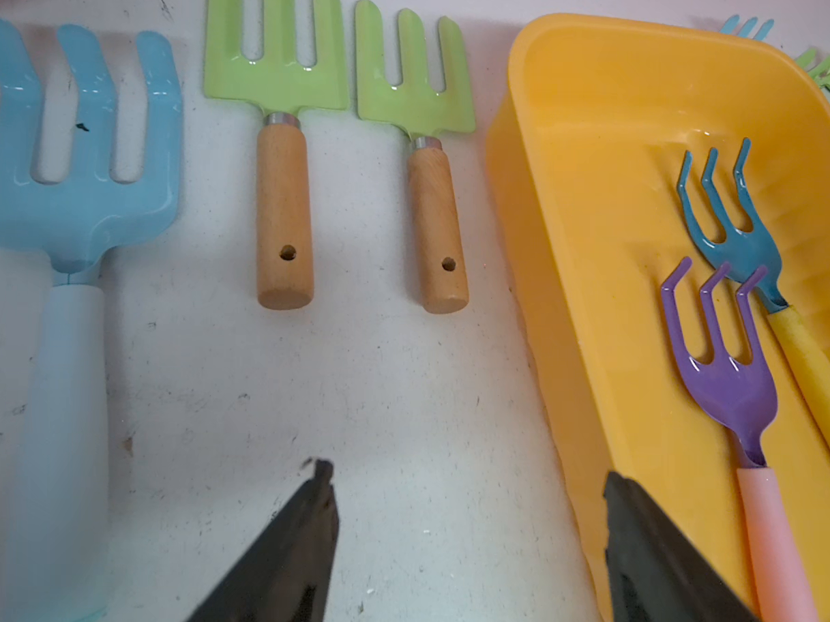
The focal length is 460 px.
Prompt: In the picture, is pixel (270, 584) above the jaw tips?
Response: No

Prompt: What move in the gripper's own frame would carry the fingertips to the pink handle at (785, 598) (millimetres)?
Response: right by 158, down by 158, forward by 65

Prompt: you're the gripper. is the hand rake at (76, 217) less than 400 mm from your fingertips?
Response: Yes

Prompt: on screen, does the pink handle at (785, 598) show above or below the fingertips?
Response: Below

